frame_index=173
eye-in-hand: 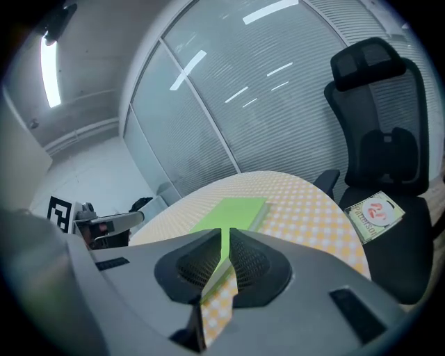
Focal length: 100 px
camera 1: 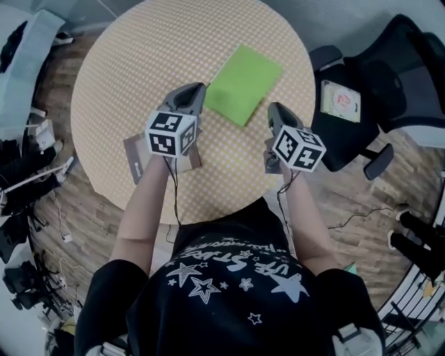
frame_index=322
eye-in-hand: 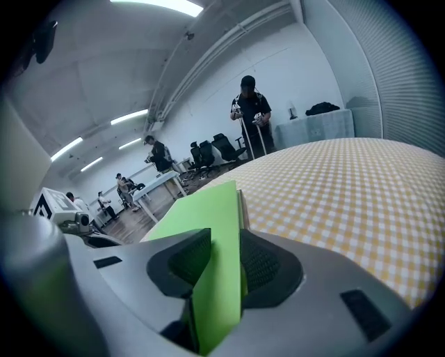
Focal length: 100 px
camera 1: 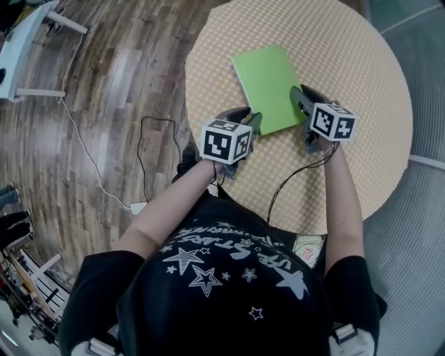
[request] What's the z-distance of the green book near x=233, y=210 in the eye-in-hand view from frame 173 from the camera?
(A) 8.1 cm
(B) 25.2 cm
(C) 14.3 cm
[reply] (B) 25.2 cm
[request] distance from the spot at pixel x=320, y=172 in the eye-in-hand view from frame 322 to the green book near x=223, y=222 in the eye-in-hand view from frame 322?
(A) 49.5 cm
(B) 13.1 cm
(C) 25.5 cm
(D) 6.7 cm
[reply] (C) 25.5 cm
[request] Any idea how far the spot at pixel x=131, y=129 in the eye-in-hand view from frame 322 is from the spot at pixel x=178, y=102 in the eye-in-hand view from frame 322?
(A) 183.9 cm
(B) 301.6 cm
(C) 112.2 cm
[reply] (B) 301.6 cm
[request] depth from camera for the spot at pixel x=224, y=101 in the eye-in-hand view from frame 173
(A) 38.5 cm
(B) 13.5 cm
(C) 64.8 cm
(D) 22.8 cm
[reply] (C) 64.8 cm
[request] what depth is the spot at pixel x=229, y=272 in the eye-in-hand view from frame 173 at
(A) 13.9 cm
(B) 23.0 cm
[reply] (A) 13.9 cm
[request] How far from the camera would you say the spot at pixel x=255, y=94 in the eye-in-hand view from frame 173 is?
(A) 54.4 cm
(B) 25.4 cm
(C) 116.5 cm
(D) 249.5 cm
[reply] (A) 54.4 cm
